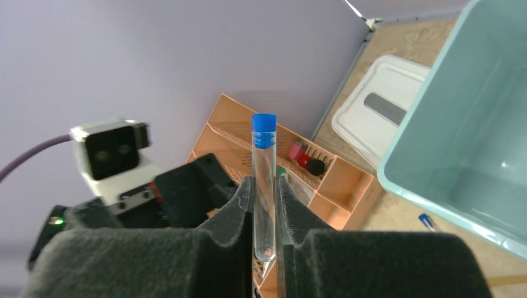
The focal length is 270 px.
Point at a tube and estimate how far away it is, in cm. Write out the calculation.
Pixel: (264, 120)
Opposite edges: (264, 113), (264, 261)
Span in the image = 261 − 113 = 148 px
Real span ≈ 7.1 cm
Distance from the camera = focal length × real span ÷ span in the image = 270 × 7.1 ÷ 148 = 13.0 cm
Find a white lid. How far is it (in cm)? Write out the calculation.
Pixel: (366, 119)
Opposite edges: (352, 146), (401, 58)
Span in the image = √((401 − 352)² + (146 − 58)²) = 101 px
Real span ≈ 21.8 cm
Distance from the camera = focal length × real span ÷ span in the image = 270 × 21.8 ÷ 101 = 58.3 cm
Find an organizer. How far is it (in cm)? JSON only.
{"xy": [346, 189], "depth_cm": 56.0}
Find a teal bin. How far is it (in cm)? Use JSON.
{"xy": [452, 167], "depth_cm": 41.3}
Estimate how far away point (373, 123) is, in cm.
57.6
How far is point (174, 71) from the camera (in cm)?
61.9
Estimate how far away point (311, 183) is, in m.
0.62
